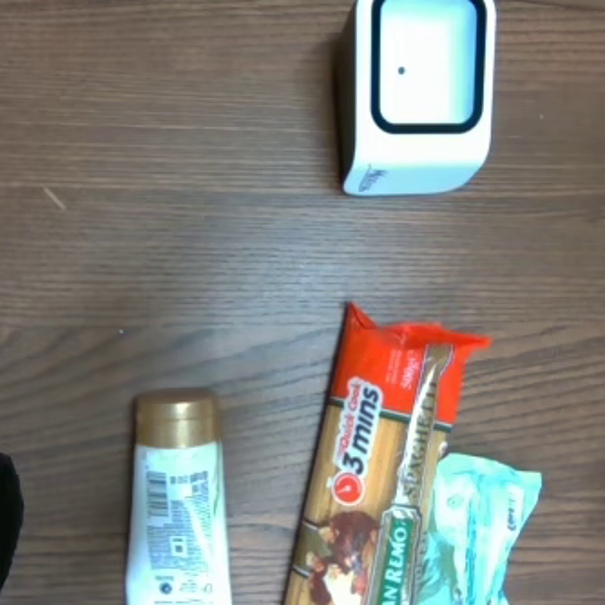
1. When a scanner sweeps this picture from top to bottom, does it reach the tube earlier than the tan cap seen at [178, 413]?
no
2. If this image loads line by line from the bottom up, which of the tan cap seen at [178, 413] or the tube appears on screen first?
the tube
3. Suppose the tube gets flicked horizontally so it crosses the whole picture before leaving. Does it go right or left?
right
